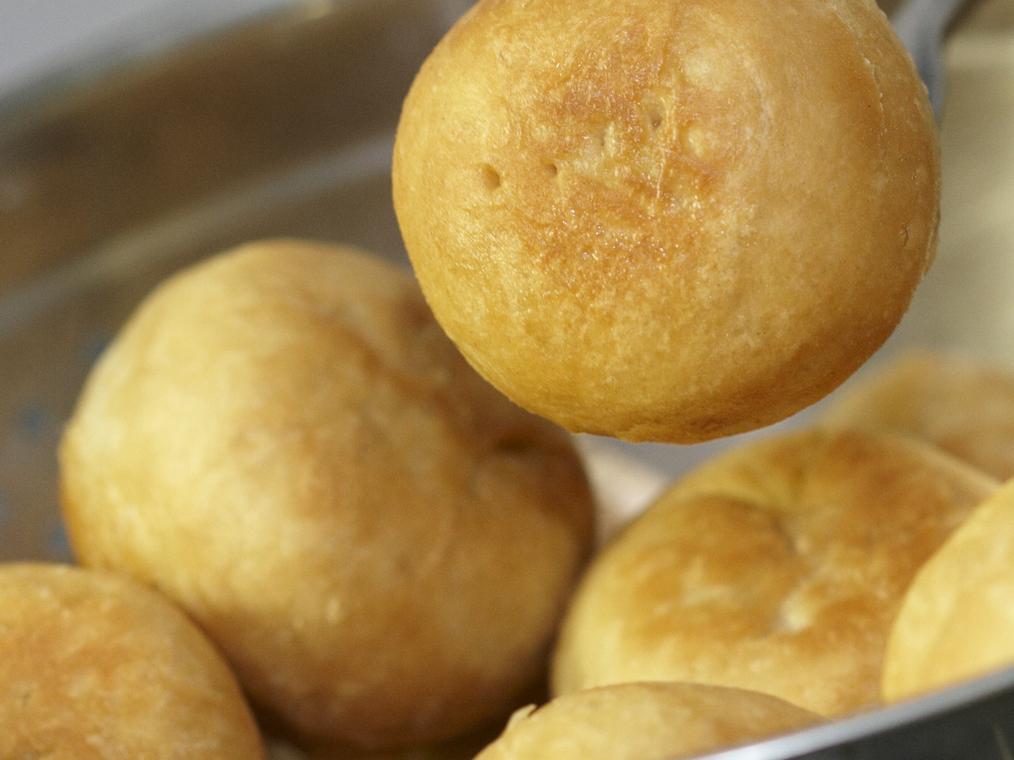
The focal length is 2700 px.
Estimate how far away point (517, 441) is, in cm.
37.9
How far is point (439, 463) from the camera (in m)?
0.36
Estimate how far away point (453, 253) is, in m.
0.32
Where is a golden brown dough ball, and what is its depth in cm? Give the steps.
Position in the image: (668, 180)
Endpoints: (409, 246), (931, 115)
Apparent span = sqrt((931 - 409)^2 + (246 - 115)^2) = 538 px
Actual span: about 6.3 cm
Distance = focal length * actual span / apparent span = 2700 * 6.3 / 538 = 31.6 cm
